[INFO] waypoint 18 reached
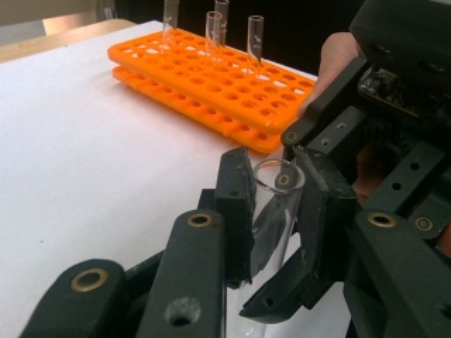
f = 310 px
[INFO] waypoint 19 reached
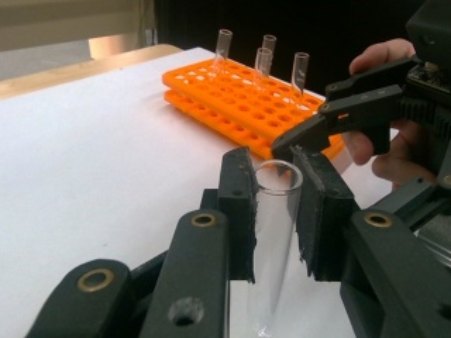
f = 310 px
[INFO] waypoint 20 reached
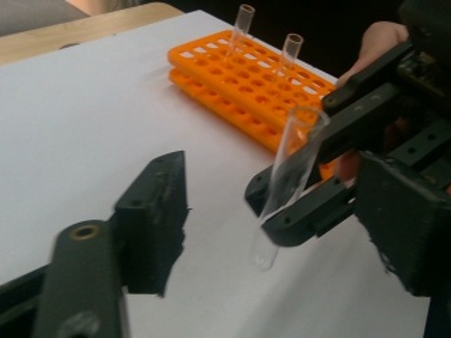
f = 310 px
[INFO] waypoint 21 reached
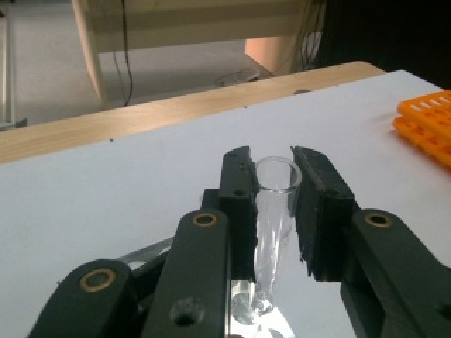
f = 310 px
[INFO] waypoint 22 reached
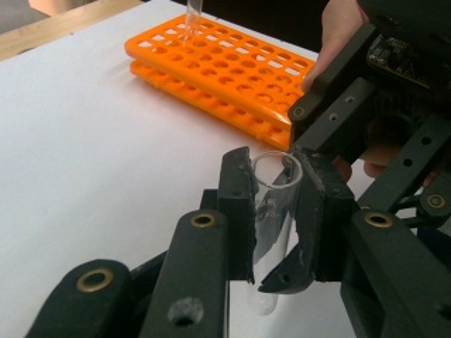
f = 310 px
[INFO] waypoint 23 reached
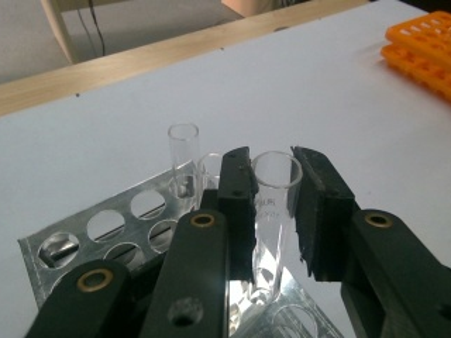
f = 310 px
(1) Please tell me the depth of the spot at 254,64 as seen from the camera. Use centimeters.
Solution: 40.4
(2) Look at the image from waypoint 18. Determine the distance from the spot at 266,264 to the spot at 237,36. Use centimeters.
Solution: 123.8
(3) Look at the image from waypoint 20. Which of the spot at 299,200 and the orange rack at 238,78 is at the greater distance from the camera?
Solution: orange rack at 238,78
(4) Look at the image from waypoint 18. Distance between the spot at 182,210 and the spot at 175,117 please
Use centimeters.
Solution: 14.2
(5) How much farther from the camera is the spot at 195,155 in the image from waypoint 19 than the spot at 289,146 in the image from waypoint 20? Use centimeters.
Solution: 23.7
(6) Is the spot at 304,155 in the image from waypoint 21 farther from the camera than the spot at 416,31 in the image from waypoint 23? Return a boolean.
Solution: false
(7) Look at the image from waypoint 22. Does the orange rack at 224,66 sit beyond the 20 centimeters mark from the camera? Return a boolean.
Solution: true
